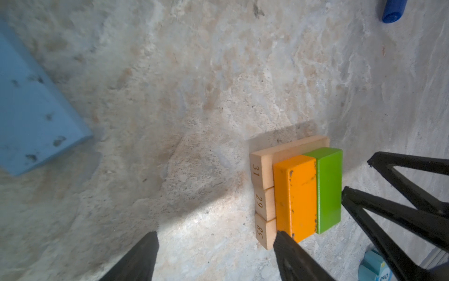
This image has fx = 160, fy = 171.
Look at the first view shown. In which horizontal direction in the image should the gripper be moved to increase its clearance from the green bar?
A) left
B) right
A)
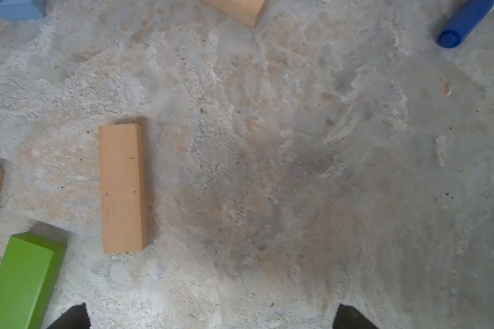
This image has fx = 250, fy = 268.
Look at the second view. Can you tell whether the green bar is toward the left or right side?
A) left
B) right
A)
